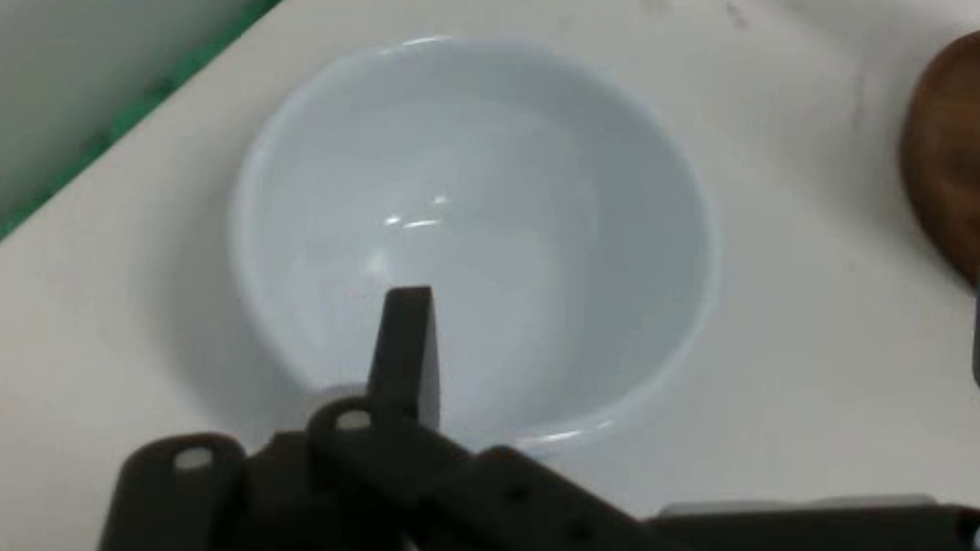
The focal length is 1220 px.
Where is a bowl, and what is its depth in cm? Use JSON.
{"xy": [470, 242], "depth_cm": 42.1}
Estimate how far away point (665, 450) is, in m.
0.403
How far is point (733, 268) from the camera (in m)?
0.447
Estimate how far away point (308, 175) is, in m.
0.380
